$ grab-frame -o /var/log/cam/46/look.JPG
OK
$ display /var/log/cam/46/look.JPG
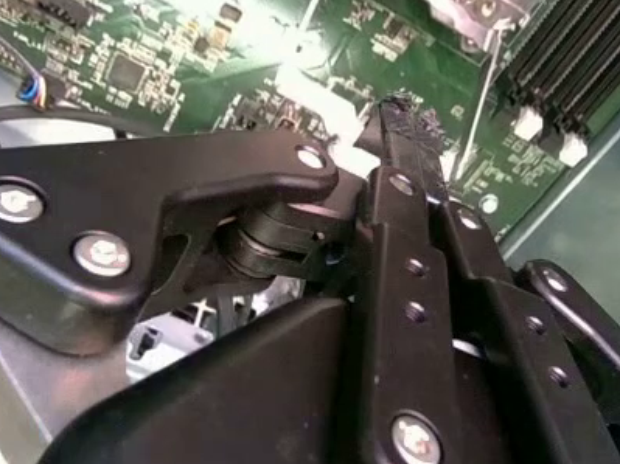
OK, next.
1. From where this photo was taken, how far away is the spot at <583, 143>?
about 21.2 cm
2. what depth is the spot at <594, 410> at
about 8.1 cm
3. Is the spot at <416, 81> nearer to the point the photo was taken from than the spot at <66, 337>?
no
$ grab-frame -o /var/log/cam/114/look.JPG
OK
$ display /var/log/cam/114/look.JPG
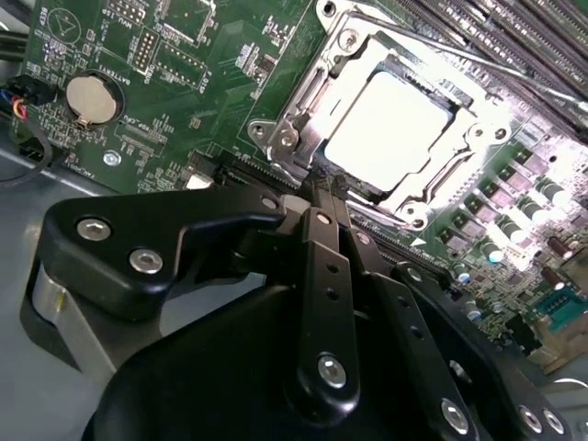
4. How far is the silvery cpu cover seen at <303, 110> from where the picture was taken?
about 15.2 cm
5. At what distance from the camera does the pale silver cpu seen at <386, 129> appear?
about 15.4 cm
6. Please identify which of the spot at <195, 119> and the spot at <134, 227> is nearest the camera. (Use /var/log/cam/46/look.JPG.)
the spot at <134, 227>
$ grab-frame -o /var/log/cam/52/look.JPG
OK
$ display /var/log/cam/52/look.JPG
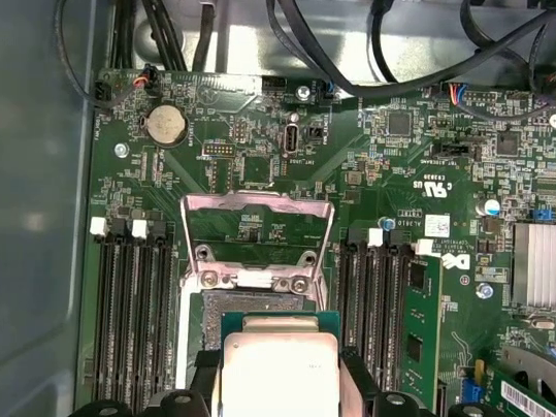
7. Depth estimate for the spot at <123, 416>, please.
about 9.8 cm
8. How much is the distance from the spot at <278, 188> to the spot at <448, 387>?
about 13.6 cm
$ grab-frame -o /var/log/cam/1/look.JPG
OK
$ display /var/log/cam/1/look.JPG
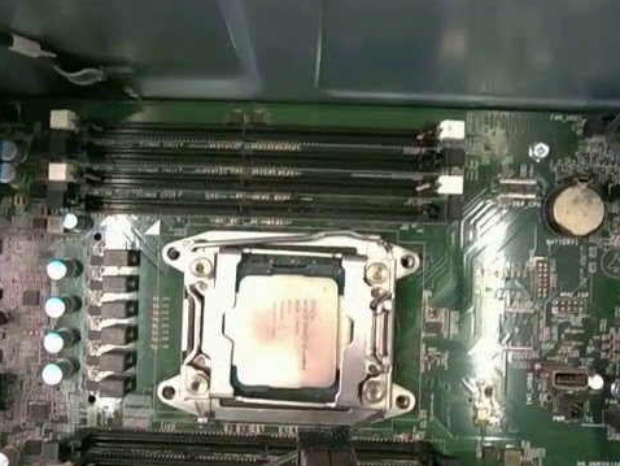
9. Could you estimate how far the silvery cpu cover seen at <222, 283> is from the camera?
about 20.0 cm
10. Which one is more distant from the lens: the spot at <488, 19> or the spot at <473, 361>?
the spot at <473, 361>
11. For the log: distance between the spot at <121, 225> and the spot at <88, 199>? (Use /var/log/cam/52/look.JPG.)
about 3.2 cm
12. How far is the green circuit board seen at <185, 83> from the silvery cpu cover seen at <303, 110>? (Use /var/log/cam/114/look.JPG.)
about 5.1 cm
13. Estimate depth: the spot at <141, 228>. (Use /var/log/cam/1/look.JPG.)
about 20.7 cm
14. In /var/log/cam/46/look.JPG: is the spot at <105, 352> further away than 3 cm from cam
yes
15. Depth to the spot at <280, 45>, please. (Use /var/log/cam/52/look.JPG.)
about 23.1 cm
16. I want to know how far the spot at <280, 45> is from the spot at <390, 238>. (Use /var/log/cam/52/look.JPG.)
about 12.3 cm
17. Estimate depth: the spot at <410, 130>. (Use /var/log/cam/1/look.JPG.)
about 20.7 cm
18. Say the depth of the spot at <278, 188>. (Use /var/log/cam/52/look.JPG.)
about 21.6 cm
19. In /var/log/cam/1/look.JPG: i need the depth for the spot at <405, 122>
about 20.8 cm
